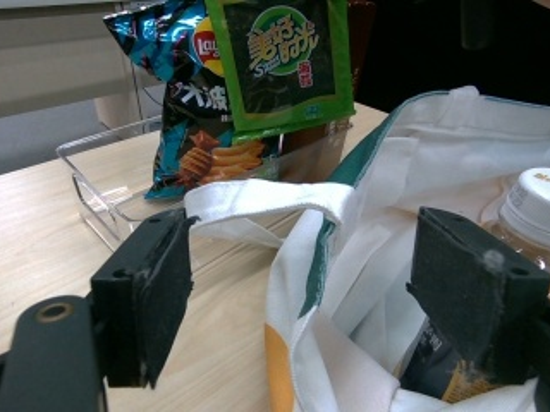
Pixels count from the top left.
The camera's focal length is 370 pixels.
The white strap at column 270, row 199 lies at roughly 17.7 cm from the camera.
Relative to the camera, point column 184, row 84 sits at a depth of 33.3 cm.
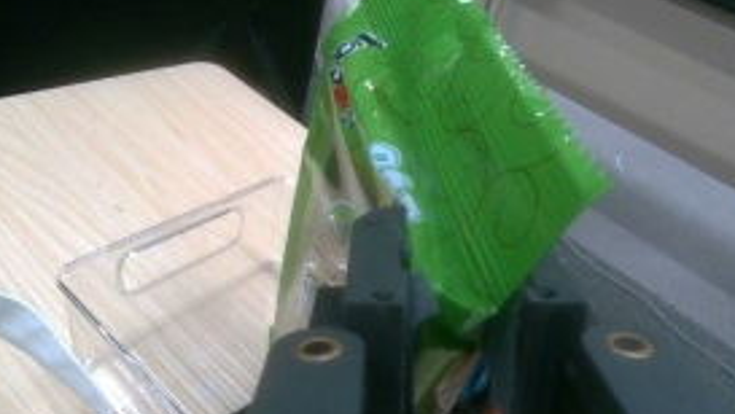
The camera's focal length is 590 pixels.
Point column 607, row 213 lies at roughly 177.6 cm from the camera.
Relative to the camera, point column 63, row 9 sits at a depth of 126.2 cm.
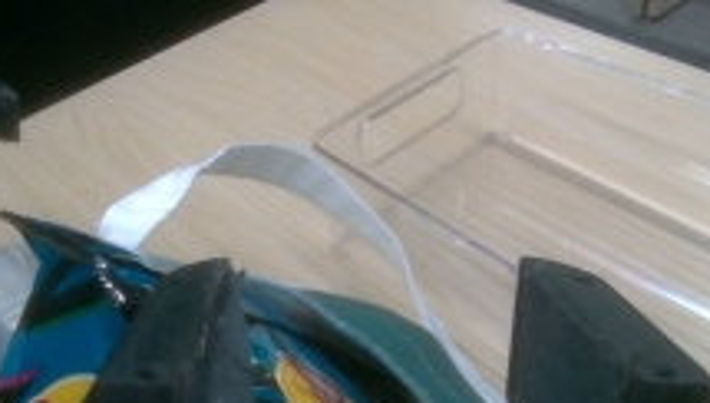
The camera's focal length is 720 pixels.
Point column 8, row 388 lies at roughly 17.7 cm from the camera.
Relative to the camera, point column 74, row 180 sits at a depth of 51.1 cm.
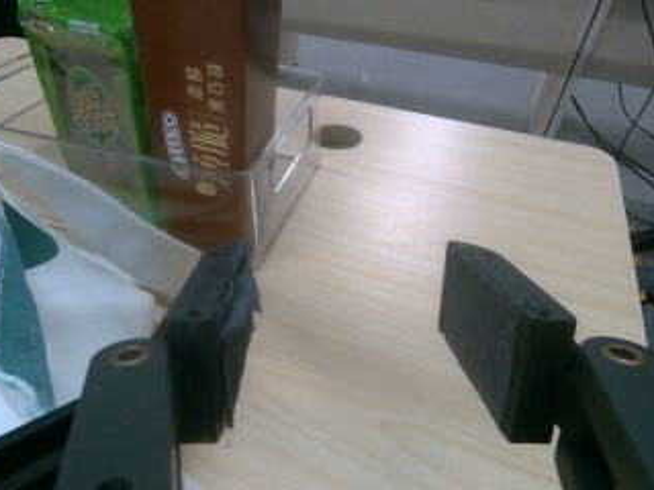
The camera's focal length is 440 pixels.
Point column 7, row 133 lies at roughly 27.4 cm from the camera.
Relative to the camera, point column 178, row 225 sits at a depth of 27.9 cm.
